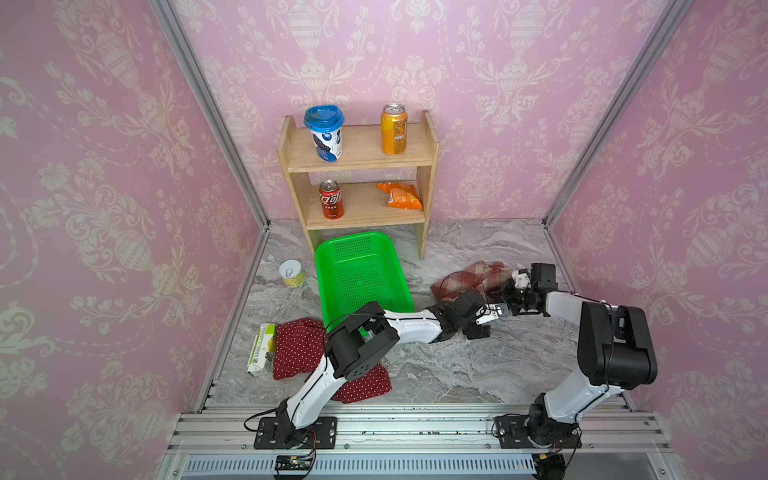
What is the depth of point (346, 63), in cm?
81.0
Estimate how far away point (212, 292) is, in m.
0.92
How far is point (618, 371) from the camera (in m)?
0.47
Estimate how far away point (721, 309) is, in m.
0.62
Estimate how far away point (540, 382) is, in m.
0.83
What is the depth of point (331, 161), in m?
0.76
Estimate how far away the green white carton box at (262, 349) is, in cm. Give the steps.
Edges: (258, 376), (267, 322)
True span ≈ 15.0 cm
Span in the image = √((267 - 258)² + (376 - 322)²) = 55 px
Focal length ≈ 300 px
Depth = focal length · true span / span in the image = 300 · 15.0 / 55 = 81.8 cm
